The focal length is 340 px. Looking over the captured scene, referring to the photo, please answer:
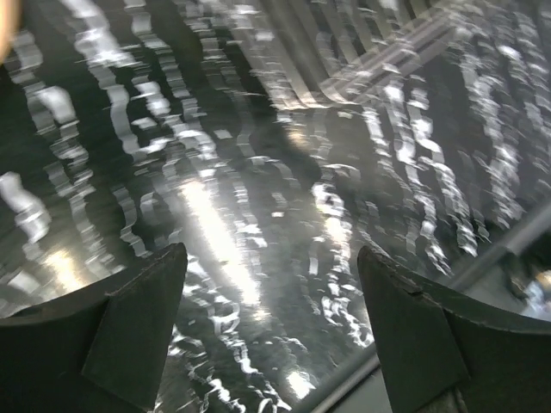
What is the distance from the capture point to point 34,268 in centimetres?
25.4

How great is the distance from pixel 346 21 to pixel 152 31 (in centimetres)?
20.9

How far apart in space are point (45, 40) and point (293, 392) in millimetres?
396

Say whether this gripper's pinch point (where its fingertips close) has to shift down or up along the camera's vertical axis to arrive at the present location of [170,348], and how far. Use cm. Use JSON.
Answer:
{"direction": "down", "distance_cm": 10.6}

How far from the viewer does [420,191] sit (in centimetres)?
43.0

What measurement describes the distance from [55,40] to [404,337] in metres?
0.31

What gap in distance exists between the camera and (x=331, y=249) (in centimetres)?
37.4

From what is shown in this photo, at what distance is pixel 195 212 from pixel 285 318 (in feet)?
0.48

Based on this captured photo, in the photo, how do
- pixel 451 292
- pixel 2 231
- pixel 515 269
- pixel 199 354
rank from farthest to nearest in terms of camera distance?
pixel 515 269 → pixel 199 354 → pixel 2 231 → pixel 451 292

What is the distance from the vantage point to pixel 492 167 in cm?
49.5

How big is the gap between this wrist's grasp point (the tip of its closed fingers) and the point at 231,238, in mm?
179

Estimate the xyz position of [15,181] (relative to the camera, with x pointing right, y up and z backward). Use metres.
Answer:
(-0.194, 0.021, -0.247)

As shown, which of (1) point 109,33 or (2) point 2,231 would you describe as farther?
(1) point 109,33

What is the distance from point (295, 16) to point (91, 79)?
0.21 m

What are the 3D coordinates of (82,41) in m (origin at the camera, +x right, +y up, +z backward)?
(-0.153, 0.132, -0.261)

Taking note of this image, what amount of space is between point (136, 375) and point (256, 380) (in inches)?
10.95

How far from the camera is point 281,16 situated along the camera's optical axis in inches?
13.13

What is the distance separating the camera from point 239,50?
31.7 cm

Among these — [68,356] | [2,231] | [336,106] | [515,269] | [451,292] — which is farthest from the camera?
[515,269]

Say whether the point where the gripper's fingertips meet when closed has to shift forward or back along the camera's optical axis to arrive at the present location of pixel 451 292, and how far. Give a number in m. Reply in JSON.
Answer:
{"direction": "back", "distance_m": 0.057}

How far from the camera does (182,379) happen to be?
12.14 inches

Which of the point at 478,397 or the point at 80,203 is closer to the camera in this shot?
the point at 478,397

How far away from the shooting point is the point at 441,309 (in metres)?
0.08

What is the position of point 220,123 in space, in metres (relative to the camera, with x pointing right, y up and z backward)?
(-0.052, 0.080, -0.312)

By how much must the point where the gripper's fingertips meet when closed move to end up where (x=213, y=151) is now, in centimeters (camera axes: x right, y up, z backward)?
(-5.6, 7.3, -16.2)

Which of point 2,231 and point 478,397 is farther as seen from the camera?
point 2,231

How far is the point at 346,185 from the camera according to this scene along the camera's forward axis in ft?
1.24
